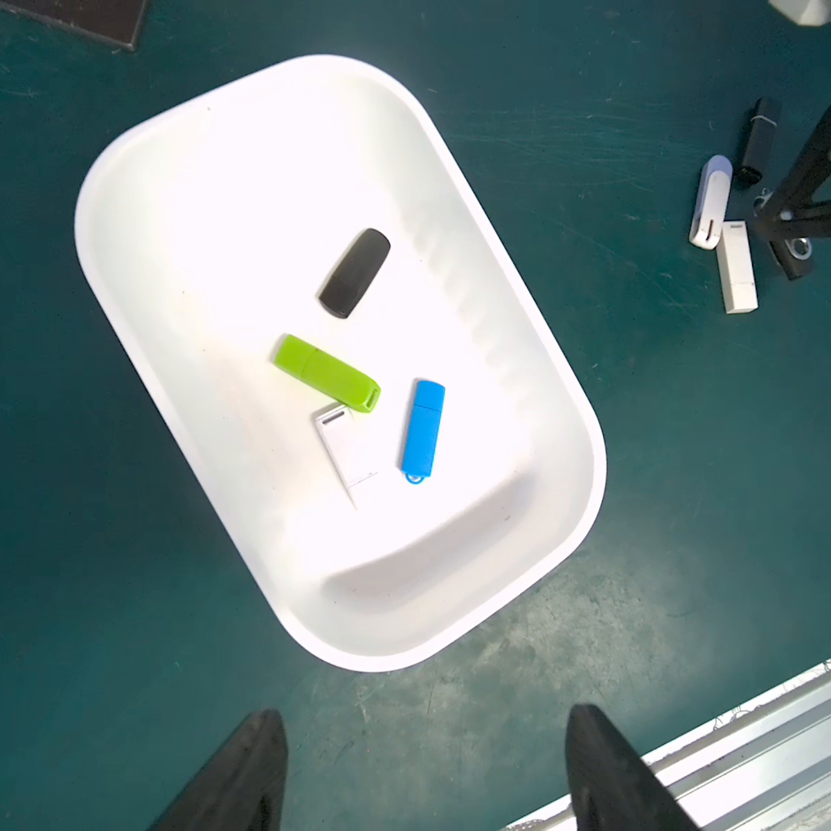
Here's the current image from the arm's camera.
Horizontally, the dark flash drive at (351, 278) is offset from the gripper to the left.
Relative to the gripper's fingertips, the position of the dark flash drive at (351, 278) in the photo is higher.
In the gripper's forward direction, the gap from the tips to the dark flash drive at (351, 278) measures 20.0 centimeters.
